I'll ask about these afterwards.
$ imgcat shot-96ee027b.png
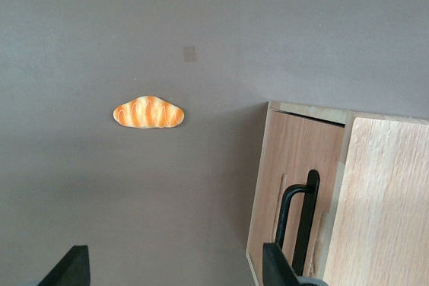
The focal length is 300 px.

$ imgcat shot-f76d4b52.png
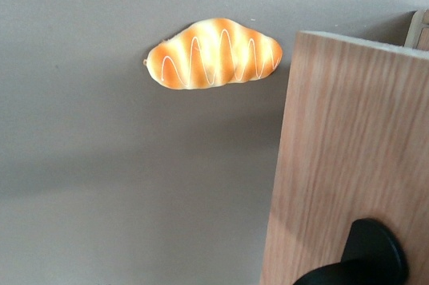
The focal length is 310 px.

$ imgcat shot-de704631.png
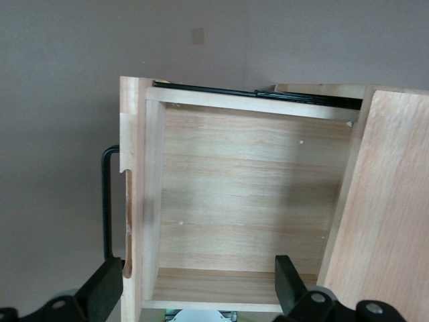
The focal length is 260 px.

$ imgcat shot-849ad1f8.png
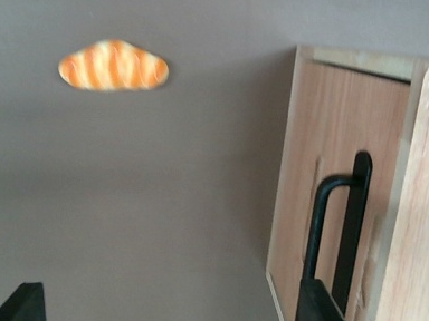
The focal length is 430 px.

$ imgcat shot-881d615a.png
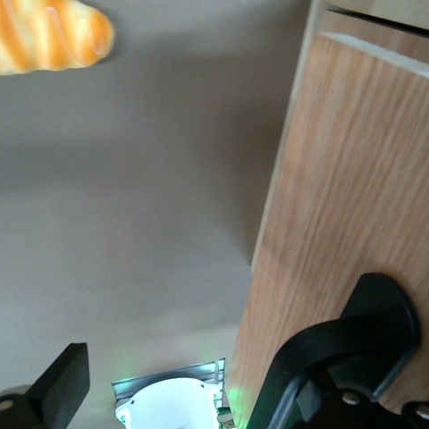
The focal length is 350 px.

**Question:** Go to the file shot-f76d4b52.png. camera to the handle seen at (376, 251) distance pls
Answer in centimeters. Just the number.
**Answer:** 12.9

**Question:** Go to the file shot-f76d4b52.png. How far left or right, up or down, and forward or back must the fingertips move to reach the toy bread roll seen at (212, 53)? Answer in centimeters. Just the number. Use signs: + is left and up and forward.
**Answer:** -0.1, 14.2, 14.6

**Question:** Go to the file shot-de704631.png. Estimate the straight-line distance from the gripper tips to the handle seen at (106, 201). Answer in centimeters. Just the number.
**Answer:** 19.6

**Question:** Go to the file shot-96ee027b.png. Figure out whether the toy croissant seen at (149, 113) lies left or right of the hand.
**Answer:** left

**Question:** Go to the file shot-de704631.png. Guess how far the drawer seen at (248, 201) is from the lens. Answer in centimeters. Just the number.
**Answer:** 38.7

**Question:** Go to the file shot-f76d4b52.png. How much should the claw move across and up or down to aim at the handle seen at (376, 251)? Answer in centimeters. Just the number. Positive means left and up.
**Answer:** -7.5, 2.6

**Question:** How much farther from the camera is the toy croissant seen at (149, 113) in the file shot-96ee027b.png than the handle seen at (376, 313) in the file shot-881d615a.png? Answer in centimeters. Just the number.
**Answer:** 42.7

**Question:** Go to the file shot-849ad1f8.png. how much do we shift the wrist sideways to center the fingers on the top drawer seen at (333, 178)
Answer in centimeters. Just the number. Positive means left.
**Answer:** -11.5

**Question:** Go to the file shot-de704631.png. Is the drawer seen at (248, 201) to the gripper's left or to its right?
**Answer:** right

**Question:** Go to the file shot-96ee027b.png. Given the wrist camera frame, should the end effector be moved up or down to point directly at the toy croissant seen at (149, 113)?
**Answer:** up

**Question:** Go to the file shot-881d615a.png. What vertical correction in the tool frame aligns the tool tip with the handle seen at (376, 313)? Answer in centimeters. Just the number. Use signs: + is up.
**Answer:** 1.9

